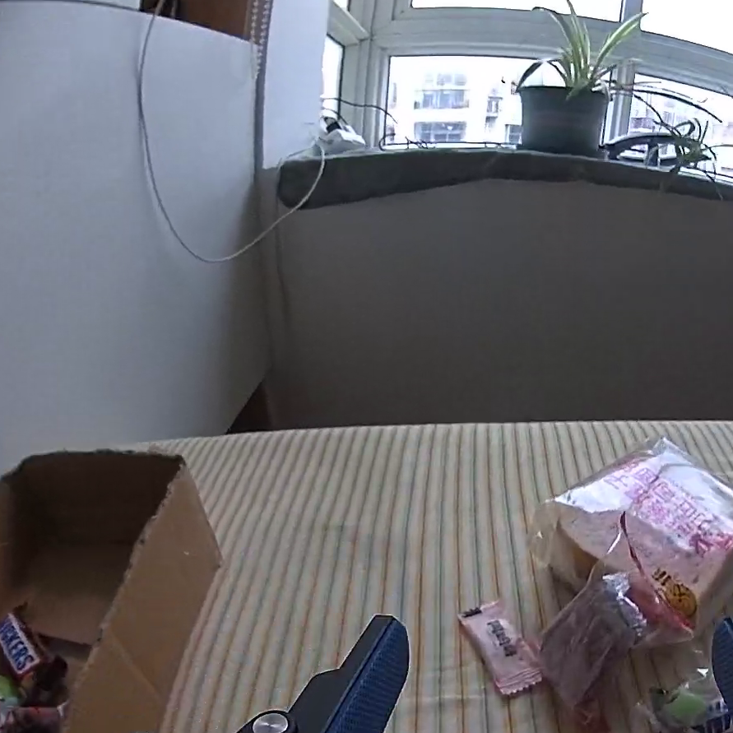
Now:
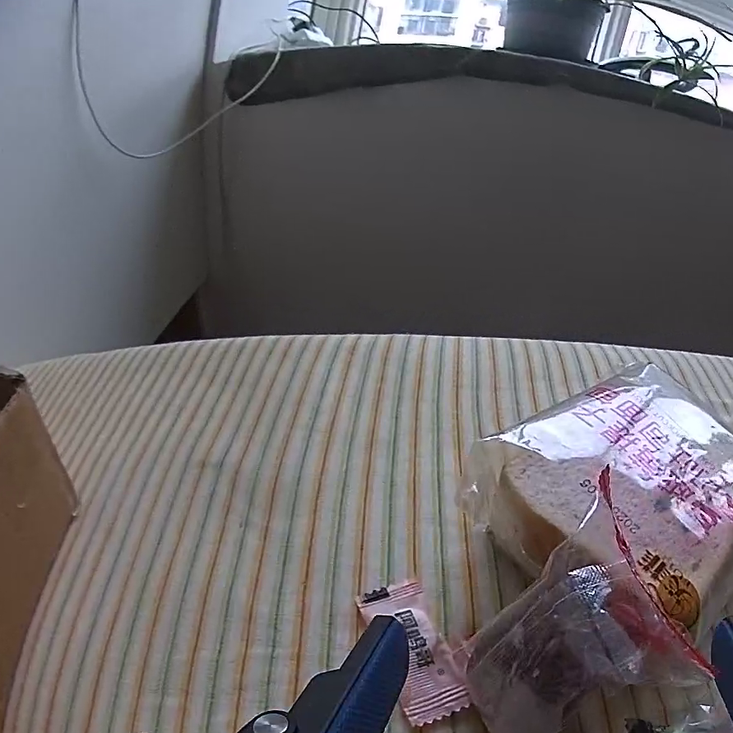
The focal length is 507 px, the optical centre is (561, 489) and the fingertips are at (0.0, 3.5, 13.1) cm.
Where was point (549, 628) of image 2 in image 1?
[591, 612]
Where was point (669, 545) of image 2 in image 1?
[675, 566]
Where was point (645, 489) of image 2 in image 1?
[657, 529]
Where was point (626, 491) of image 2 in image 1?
[644, 532]
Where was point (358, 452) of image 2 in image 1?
[448, 515]
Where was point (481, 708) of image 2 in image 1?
[551, 679]
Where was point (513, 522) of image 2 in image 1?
[567, 558]
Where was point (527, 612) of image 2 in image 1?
[577, 606]
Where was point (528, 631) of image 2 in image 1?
[578, 616]
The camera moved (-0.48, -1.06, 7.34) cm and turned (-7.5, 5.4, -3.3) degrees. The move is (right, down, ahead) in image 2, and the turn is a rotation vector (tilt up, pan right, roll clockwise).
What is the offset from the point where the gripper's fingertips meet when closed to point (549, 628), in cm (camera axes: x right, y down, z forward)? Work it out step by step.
Match in image 1: (591, 612)
Lens distortion: small
Without the rotation = (591, 612) rotated by (7.5, -5.4, 3.3) degrees = (538, 544)
Disparity in y = 544 - 628 = -84 px
Pixels from centre = 544 - 489 = 55 px
Depth = (focal length × move down - pixels from centre × move ahead) / disparity = (507 × (-1.06) - 55 × 7.34) / (-84) = (-537.42 - 403.7) / (-84) = -941.12 / (-84) = 11.2 cm
Right of the camera = (x - centre x) × depth / focal length = (549 - 561) × 11.2 / 507 = -0.3 cm
Down from the camera = (y - centre y) × depth / focal length = (628 - 489) × 11.2 / 507 = 3.1 cm
Offset = (right, down, depth) - fingertips = (-0.3, 3.1, 11.2) - (0.0, 3.5, 13.1) = (-0.3, -0.4, -1.9) cm
If I closed now, would that point be between the fingertips? yes
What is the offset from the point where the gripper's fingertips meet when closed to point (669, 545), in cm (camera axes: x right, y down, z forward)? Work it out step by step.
Match in image 1: (675, 566)
Lens distortion: small
Without the rotation = (675, 566) rotated by (7.5, -5.4, 3.3) degrees = (622, 503)
Disparity in x = 622 - 669 = -47 px
Pixels from centre = 622 - 561 = 61 px
Depth = (focal length × move right - pixels from centre × move ahead) / disparity = (507 × (-0.48) - 61 × 7.34) / (-47) = (-243.36 - 447.74) / (-47) = -691.1 / (-47) = 14.7 cm
Right of the camera = (x - centre x) × depth / focal length = (669 - 561) × 14.7 / 507 = 3.1 cm
Down from the camera = (y - centre y) × depth / focal length = (545 - 489) × 14.7 / 507 = 1.6 cm
Offset = (right, down, depth) - fingertips = (3.1, 1.6, 14.7) - (0.0, 3.5, 13.1) = (3.1, -1.9, 1.6) cm
If I closed now, would that point be between the fingertips? no
